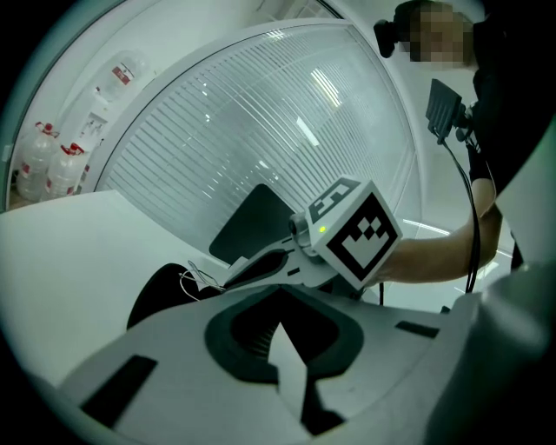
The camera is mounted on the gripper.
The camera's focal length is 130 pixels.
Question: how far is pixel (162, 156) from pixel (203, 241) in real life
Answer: 24.5 centimetres

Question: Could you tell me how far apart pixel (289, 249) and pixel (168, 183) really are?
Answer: 33.6 centimetres

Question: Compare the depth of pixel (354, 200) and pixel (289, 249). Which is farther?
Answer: Pixel (289, 249)

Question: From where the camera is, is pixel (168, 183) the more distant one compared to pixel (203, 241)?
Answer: No

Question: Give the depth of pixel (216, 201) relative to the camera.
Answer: 32.5 centimetres

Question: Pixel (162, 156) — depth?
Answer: 23.9 centimetres

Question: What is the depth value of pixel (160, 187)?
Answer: 25.6 centimetres

